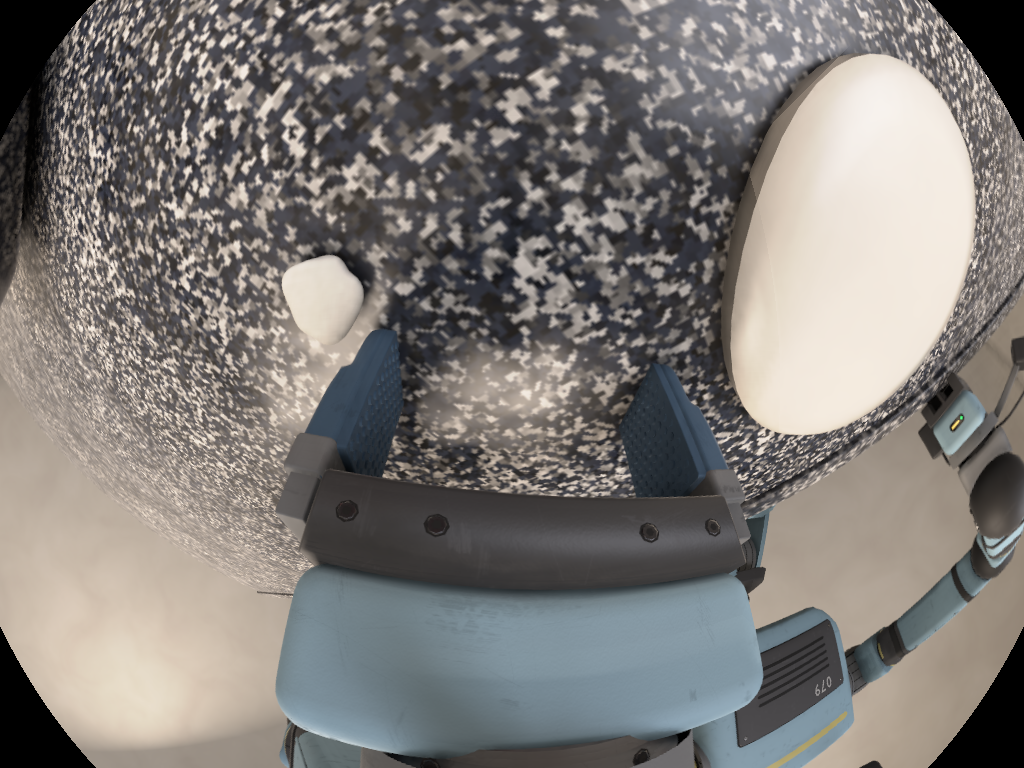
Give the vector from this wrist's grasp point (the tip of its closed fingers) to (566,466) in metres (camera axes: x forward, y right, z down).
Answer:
(0.038, 0.024, 0.042)

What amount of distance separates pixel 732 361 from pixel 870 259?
0.07 m

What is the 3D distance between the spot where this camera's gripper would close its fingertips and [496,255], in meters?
0.05

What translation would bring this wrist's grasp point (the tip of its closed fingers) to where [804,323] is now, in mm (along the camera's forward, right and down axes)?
(-42, 101, -22)

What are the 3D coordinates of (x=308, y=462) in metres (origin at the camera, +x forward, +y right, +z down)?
(0.068, -0.047, 0.018)

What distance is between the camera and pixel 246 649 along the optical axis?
1.01 m

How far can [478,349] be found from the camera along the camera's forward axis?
4.74 inches

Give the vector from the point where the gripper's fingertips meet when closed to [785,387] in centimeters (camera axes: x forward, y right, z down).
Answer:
(-2.0, 11.1, 0.1)

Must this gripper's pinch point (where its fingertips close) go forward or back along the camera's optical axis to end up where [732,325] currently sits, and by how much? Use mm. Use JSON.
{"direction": "back", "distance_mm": 30}

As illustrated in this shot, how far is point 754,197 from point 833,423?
0.475 feet

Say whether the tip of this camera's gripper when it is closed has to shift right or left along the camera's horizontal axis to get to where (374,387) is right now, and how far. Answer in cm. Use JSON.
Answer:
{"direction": "left", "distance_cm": 4.5}

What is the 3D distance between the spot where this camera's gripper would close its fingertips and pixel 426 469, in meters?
0.08

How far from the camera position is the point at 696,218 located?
8.5cm

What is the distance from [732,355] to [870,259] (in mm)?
72

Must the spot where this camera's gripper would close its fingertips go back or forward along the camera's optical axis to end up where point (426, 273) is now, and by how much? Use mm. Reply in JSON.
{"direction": "back", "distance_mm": 31}

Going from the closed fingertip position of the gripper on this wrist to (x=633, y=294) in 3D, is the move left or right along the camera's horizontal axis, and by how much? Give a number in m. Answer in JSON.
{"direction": "right", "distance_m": 0.036}

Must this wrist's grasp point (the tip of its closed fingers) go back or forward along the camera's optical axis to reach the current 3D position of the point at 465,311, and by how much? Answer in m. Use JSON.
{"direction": "back", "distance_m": 0.021}

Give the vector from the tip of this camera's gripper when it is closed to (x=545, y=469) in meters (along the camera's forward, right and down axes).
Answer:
(0.039, 0.013, 0.044)

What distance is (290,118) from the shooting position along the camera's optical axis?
0.06 metres

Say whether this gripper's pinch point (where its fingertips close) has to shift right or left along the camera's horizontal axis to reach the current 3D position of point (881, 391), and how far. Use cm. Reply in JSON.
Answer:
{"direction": "right", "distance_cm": 20.8}
